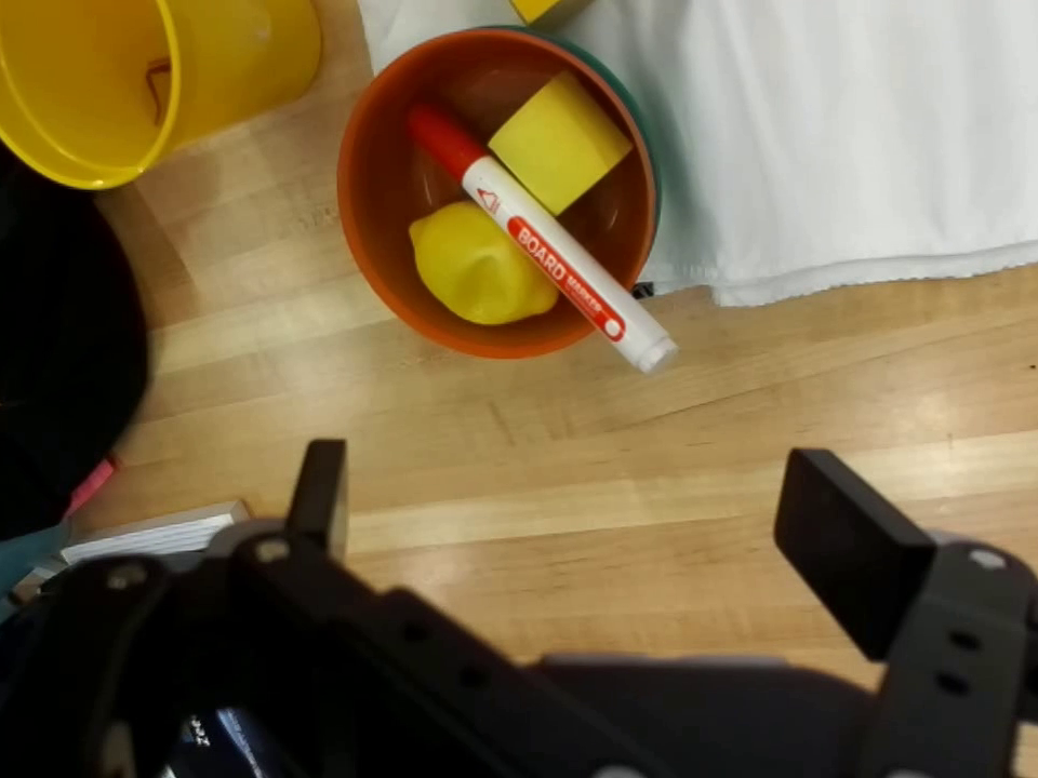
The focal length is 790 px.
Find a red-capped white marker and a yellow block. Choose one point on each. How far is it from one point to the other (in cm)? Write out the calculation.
Red-capped white marker: at (543, 242), depth ≈ 27.7 cm
Yellow block: at (560, 143), depth ≈ 27.0 cm
Gap across the image ≈ 3.3 cm
Depth gap = 27.7 - 27.0 = 0.7 cm
Distance = √(gap across the image² + depth gap²) = √(3.3² + 0.7²) = 3.4 cm
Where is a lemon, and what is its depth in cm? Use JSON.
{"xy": [478, 267], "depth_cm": 29.7}
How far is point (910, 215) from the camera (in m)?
0.292
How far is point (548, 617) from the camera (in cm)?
43.7
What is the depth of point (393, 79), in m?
0.280
